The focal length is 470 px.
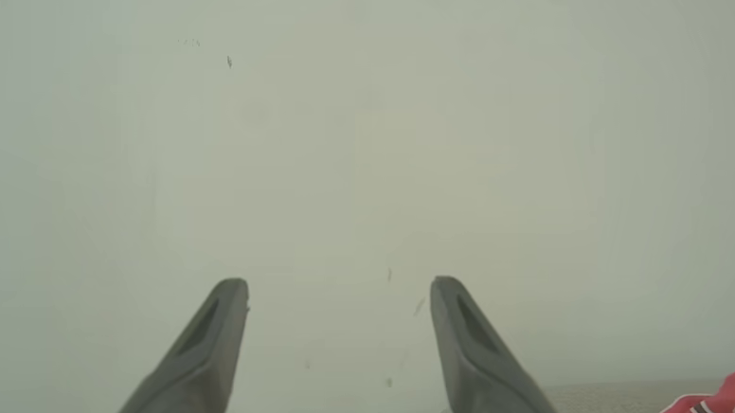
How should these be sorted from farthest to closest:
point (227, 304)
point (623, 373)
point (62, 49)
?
point (623, 373)
point (62, 49)
point (227, 304)

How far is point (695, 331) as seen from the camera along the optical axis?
472 millimetres

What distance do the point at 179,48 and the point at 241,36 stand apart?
5.5 centimetres

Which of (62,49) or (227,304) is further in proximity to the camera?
(62,49)

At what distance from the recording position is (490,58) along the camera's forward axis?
16.58 inches

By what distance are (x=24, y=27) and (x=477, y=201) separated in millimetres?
430

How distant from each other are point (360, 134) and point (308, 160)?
0.053 metres

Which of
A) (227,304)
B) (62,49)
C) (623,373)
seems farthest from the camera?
(623,373)

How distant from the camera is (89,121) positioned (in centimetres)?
42.1

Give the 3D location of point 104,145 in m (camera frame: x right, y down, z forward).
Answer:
(-0.241, -0.056, 0.425)

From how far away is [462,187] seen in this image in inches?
17.32

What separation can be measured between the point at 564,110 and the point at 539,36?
0.067 meters

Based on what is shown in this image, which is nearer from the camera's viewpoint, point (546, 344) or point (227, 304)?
point (227, 304)

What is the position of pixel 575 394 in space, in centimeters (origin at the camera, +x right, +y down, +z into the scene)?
(16.1, 14.4, 33.8)

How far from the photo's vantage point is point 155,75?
416 mm

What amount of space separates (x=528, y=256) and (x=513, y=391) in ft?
1.321

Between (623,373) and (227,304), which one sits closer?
(227,304)

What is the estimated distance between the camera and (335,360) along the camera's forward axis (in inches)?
18.33

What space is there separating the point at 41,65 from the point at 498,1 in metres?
0.400

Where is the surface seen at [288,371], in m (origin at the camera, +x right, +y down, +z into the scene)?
(-0.084, 0.175, 0.466)

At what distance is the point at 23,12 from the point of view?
1.326 ft

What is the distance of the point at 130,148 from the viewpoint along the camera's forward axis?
0.426m

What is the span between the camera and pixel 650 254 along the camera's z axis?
0.455 meters
